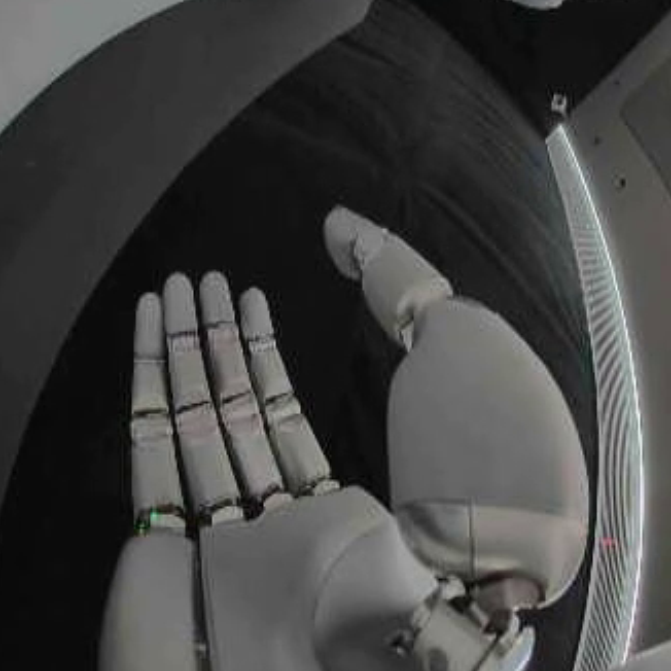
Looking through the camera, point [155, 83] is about 0.145 metres away.
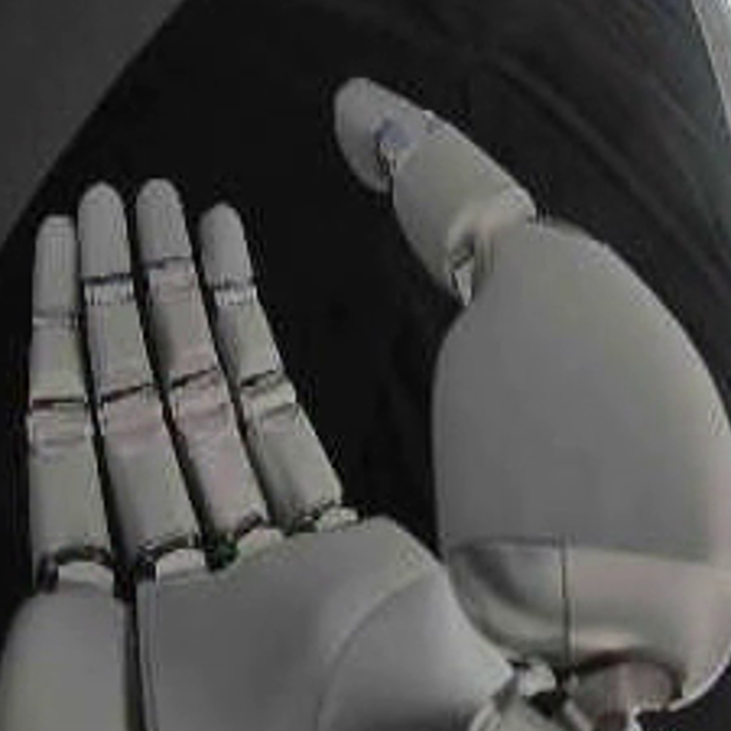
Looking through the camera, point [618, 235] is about 0.818 metres away.
